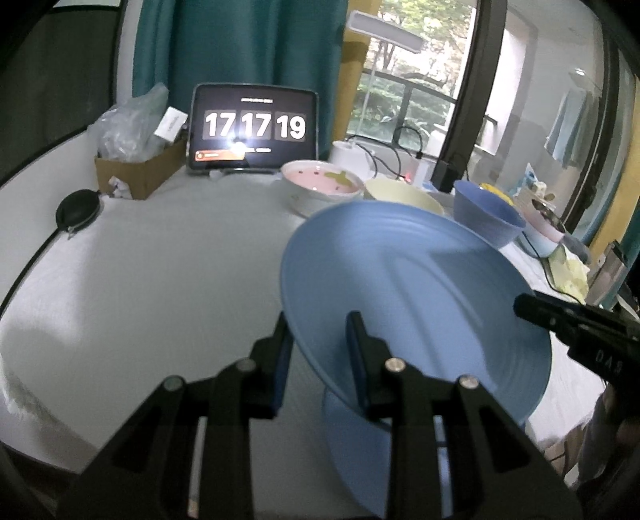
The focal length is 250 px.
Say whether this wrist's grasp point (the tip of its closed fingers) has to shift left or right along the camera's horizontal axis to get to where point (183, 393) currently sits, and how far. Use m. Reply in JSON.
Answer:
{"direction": "left", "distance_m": 0.042}

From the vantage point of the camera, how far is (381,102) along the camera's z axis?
5.487ft

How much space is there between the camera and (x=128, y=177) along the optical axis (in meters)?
0.274

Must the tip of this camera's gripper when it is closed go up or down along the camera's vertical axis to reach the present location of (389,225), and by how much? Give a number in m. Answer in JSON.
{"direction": "up", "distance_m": 0.063}

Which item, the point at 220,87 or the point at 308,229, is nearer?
the point at 308,229

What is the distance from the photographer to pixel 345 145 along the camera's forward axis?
453 millimetres

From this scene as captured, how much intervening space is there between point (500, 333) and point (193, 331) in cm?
24.4

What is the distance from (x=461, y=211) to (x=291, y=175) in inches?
11.27

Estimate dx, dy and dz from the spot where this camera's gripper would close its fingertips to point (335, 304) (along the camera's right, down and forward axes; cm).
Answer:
(1.1, -0.8, 1.0)

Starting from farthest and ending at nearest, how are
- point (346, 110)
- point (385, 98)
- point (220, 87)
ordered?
point (385, 98) > point (346, 110) > point (220, 87)

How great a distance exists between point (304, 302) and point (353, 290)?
0.133 ft

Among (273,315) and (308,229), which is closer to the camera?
(308,229)

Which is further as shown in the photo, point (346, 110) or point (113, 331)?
point (346, 110)

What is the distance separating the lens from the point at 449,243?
19.7cm

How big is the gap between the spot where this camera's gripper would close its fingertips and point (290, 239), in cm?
4.9

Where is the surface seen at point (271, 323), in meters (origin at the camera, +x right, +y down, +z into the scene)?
(-0.039, 0.057, 0.204)

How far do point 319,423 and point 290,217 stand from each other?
10.18 inches

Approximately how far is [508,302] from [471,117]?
24.20 inches

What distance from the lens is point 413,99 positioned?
1.603 m

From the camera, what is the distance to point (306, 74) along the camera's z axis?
0.385 meters

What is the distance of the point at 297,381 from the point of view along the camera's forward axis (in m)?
0.168

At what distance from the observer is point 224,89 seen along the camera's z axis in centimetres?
35.1

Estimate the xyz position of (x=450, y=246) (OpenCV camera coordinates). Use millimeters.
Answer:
(119, -11, 197)

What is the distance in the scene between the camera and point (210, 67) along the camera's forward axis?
1.138ft

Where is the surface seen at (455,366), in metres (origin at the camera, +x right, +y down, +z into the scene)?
(0.090, 0.070, 0.130)

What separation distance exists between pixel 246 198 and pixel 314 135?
200mm

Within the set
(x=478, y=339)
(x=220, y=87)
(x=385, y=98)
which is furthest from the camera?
(x=385, y=98)
